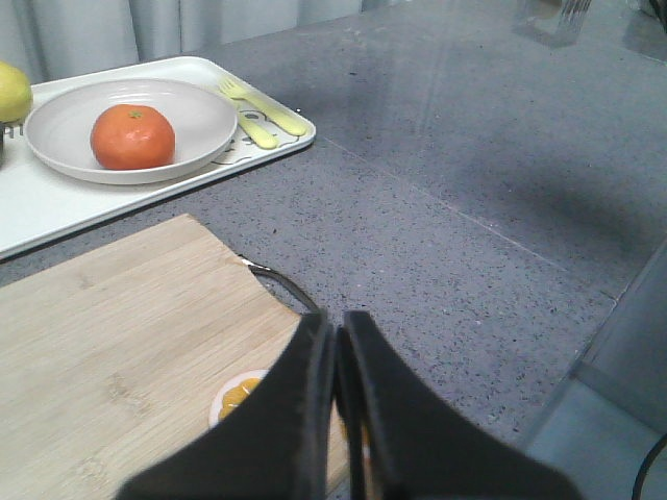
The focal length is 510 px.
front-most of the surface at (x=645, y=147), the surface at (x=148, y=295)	the surface at (x=148, y=295)
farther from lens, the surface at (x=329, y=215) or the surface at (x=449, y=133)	the surface at (x=449, y=133)
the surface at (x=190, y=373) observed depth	31 centimeters
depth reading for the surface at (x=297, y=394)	8 centimeters
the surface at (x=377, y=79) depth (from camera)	73 centimeters
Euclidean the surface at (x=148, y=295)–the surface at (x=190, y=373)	7 centimeters
